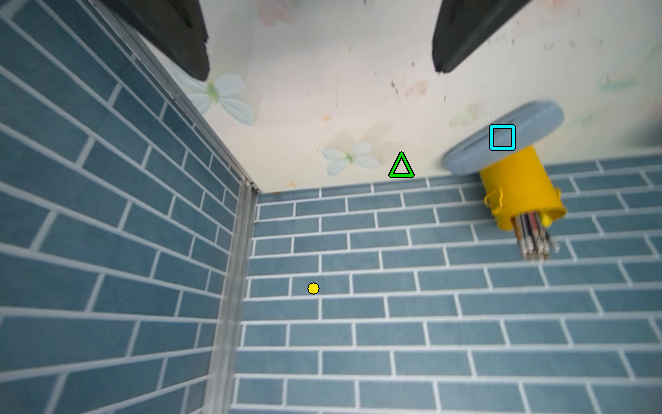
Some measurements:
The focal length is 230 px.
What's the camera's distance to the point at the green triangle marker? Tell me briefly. 46.1 centimetres.
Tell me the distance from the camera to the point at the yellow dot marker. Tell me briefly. About 47.7 centimetres.
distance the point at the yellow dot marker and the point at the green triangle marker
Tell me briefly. My estimate is 29.3 centimetres.
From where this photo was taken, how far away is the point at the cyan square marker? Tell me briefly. Estimated at 35.4 centimetres.
